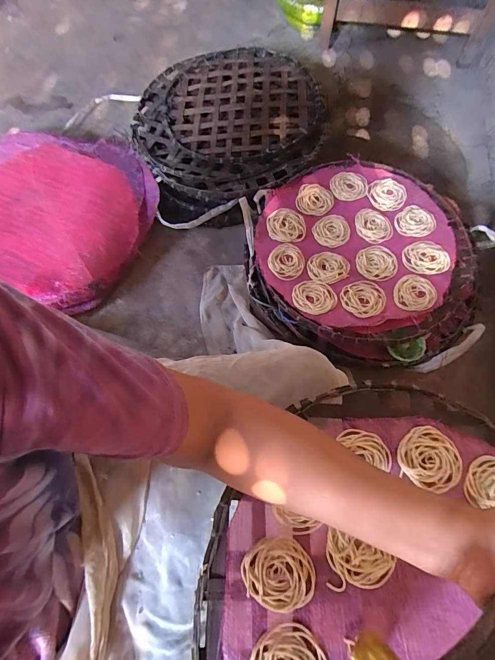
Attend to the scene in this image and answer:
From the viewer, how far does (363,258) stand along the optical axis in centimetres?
61.2

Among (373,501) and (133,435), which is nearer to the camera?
(133,435)

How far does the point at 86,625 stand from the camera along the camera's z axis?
341 mm

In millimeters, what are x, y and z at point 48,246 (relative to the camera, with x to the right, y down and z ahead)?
(-404, -170, 683)

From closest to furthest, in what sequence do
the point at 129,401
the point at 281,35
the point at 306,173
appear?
the point at 129,401 → the point at 306,173 → the point at 281,35

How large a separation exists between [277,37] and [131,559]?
4.507 ft

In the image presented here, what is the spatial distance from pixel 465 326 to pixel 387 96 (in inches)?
31.27

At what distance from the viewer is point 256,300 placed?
61.1cm

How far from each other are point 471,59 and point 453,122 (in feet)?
0.65

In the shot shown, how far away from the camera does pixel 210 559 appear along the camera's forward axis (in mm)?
330

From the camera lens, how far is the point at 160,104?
77.5 cm

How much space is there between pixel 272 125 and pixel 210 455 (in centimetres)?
72.9

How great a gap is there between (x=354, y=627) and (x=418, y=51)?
146.8 centimetres

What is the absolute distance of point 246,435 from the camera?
284 millimetres

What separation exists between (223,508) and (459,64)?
1362 mm

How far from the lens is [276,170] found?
71.9 cm

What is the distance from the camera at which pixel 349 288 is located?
58.2 cm

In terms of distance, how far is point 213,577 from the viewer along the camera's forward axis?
1.074 feet

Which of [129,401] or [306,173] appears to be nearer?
[129,401]

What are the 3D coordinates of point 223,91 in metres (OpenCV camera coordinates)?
(-0.056, -0.558, 0.785)

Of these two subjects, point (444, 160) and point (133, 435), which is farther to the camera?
point (444, 160)

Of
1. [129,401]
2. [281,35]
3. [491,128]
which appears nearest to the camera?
[129,401]

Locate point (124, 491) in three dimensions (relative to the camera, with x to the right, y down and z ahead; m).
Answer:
(-0.139, 0.183, 0.379)
